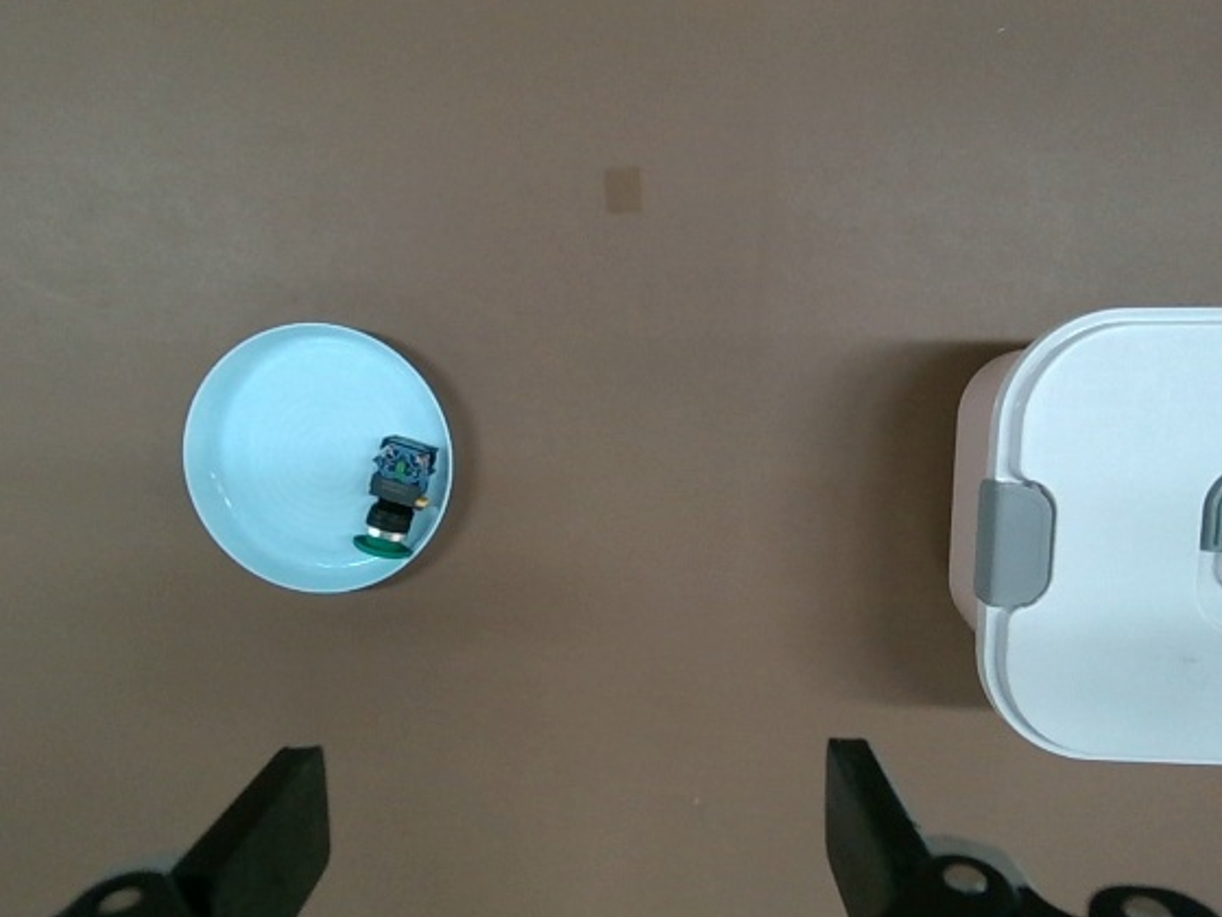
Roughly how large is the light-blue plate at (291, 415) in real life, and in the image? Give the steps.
Real size ≈ 18.4 cm
Edge pixels: (184, 457), (452, 457)
Size in pixels = 452 - 184 = 268 px
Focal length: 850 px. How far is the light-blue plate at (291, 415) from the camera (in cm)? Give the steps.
Distance from the camera = focal length · real size / size in pixels = 850 · 18.4 / 268 = 58.4 cm
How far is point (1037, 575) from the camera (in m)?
0.431
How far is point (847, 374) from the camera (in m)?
0.574
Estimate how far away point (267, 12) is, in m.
0.556
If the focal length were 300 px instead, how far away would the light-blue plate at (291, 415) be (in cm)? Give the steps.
Distance from the camera = focal length · real size / size in pixels = 300 · 18.4 / 268 = 20.6 cm
